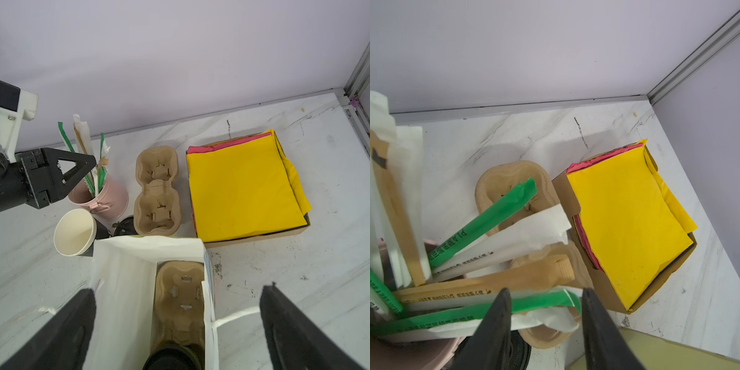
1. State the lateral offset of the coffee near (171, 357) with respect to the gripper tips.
left 0.003m
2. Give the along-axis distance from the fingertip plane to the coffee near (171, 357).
0.087m
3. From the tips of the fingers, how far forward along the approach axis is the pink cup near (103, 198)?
0.319m
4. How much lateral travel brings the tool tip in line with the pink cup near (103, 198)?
left 0.149m
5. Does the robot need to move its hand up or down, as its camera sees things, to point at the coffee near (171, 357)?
down
